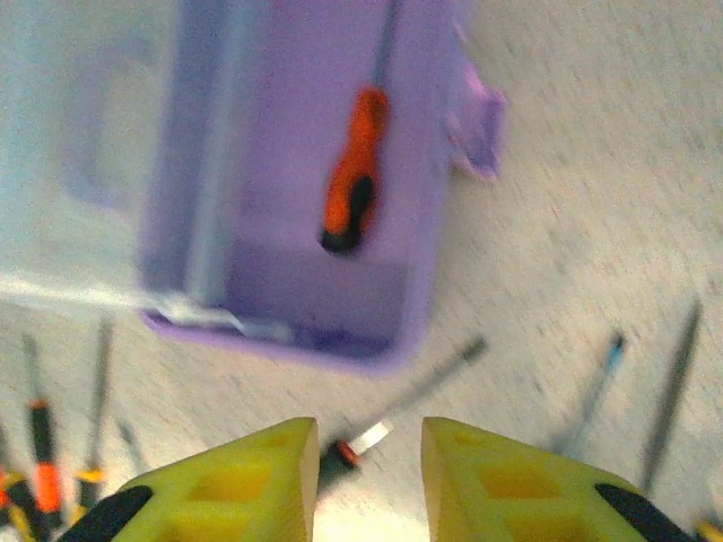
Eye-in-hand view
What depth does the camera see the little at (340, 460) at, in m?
0.252
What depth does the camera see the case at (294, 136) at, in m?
0.294
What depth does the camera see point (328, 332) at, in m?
0.273
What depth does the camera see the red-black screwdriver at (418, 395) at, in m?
0.263
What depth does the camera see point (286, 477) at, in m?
0.066
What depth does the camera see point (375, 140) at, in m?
0.263
